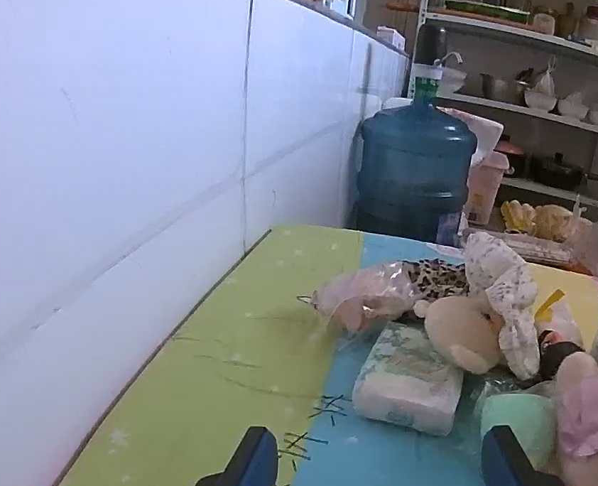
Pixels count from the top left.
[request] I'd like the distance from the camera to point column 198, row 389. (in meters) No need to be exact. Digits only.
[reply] 0.25
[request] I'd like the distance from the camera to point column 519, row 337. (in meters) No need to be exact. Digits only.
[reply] 0.21
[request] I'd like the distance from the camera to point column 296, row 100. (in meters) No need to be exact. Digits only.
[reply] 0.53
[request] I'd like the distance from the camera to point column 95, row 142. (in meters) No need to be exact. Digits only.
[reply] 0.22
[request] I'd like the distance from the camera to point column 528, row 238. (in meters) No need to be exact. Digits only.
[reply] 0.97
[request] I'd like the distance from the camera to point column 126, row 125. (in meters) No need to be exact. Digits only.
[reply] 0.24
